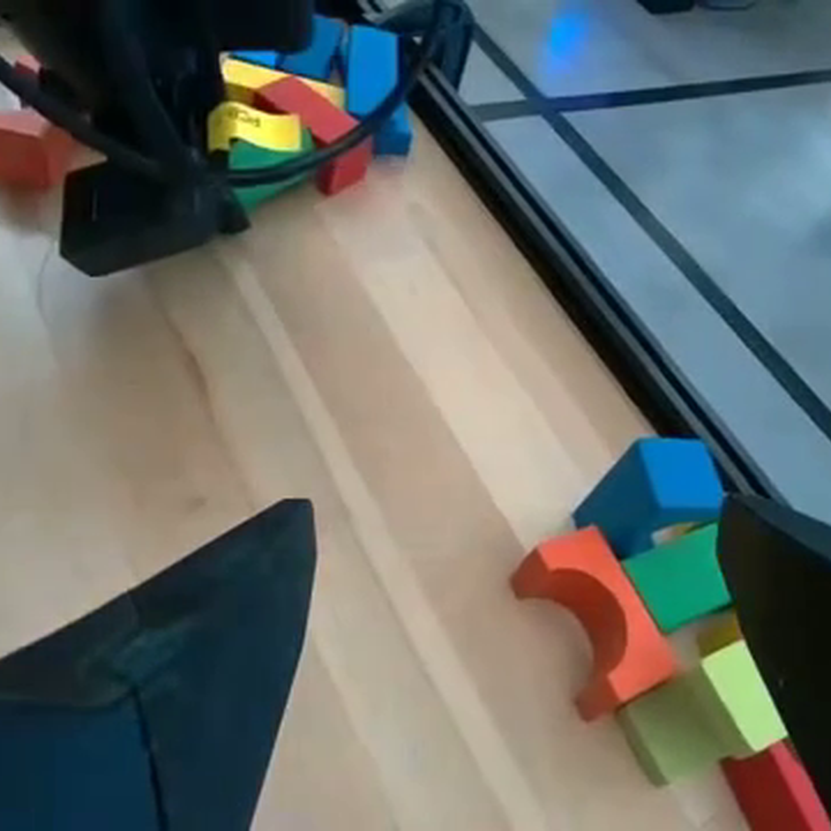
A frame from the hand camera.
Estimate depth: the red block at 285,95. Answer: 39.4 cm
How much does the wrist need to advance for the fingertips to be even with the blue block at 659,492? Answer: 14.4 cm
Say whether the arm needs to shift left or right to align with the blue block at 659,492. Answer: right
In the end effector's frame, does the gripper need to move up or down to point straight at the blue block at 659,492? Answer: down
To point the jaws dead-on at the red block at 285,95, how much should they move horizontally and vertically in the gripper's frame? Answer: left 9.2 cm, then up 7.3 cm
